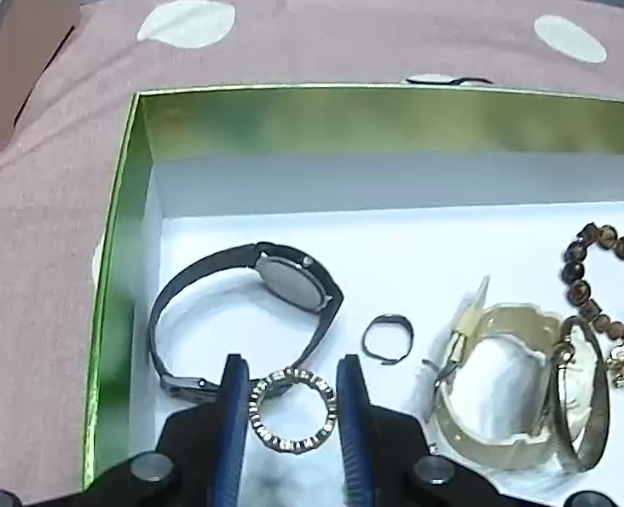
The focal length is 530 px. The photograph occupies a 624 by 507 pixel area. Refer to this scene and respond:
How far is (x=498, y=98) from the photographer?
20.0 cm

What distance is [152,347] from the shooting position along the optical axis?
0.17 m

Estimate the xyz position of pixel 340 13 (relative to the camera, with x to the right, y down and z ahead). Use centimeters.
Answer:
(2.3, -18.1, 36.6)

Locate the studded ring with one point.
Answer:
(292, 410)

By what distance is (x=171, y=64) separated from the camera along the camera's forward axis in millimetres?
312

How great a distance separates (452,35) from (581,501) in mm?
369

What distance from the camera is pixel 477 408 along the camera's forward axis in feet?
0.63

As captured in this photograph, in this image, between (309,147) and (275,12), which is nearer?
(309,147)

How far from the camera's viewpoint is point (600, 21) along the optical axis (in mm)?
427

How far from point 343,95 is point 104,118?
0.520 ft

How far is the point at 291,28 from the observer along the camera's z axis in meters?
0.35

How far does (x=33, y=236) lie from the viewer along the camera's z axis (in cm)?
22.4

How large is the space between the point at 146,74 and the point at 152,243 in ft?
0.50

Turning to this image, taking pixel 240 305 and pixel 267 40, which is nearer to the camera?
pixel 240 305

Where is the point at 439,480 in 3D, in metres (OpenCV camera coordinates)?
(0.021, 0.037, 0.078)

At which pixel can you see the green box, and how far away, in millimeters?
(112, 293), 138 millimeters

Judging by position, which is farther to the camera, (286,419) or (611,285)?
(611,285)

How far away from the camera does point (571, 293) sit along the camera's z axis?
0.23 m
